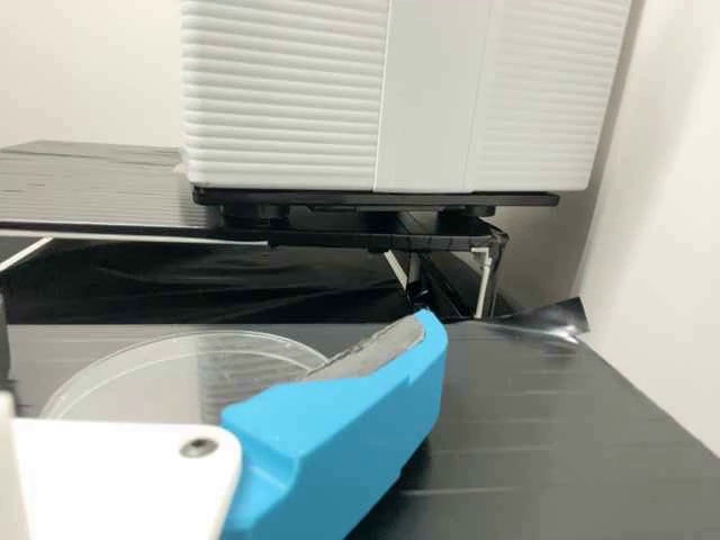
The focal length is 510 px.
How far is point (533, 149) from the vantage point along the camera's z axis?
1.322 feet

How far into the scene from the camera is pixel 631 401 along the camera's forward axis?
0.607 ft

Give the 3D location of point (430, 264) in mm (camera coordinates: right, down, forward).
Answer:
(92, -6, 657)

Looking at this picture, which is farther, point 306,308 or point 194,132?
point 306,308

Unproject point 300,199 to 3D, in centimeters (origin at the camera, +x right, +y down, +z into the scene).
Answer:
(-4.3, -5.2, 37.5)

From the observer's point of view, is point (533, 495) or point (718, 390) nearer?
point (533, 495)

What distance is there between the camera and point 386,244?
0.432m

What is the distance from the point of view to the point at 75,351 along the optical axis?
0.203m

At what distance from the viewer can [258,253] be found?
95.3 centimetres

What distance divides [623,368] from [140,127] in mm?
1060

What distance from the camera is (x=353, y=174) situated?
1.194 ft

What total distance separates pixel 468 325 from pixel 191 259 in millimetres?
754

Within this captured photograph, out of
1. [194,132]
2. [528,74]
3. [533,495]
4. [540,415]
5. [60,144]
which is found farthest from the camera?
[60,144]

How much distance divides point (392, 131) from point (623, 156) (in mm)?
201

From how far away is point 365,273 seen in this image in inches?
33.80

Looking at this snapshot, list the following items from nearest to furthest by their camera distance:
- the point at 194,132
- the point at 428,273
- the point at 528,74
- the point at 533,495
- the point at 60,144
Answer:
the point at 533,495 → the point at 194,132 → the point at 528,74 → the point at 428,273 → the point at 60,144

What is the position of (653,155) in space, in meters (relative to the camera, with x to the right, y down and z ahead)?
(0.222, -0.086, 0.386)

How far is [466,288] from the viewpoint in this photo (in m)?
0.530

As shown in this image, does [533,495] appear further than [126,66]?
No

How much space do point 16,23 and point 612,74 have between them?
1.135 metres

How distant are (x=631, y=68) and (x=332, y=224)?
0.271 m

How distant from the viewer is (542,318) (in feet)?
0.797

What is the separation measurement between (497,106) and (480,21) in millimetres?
59
